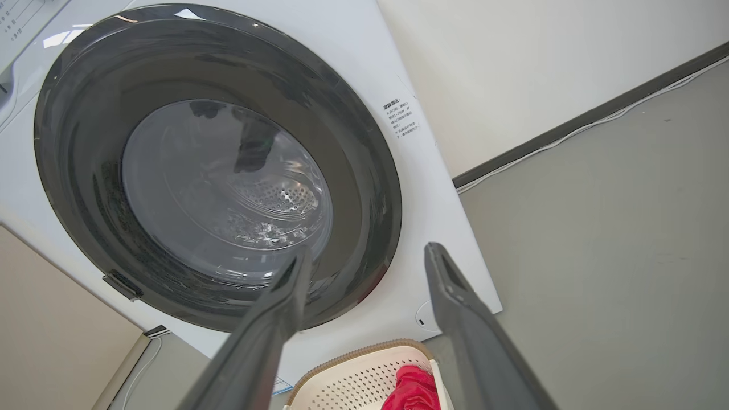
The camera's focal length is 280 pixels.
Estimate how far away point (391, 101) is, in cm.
33.9
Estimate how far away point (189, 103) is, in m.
0.323
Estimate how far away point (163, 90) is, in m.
0.300
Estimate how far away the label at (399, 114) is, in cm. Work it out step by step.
Actual size: about 4.6 cm
Edges: (392, 100), (409, 133)
Size in pixels = sqrt((409 - 392)^2 + (133 - 100)^2) = 37 px
Depth = focal length * actual size / size in pixels = 280 * 4.6 / 37 = 34.8 cm
